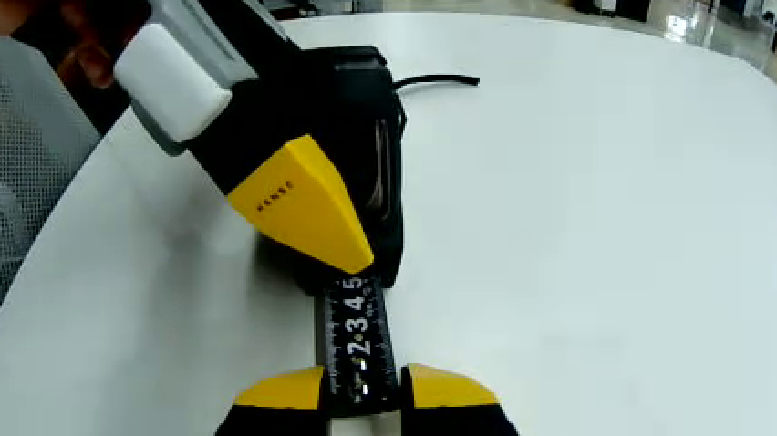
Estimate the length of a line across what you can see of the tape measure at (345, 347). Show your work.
Actual size ≈ 2.5 cm
Edges: (318, 352), (389, 340)
Apparent size = √((389 - 318)² + (352 - 340)²) = 72 px
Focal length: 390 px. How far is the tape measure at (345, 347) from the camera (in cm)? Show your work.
Distance from the camera = focal length × actual size / apparent size = 390 × 2.5 / 72 = 13.5 cm
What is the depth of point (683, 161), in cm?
23.5
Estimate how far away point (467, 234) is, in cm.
18.8
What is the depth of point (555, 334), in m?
0.14
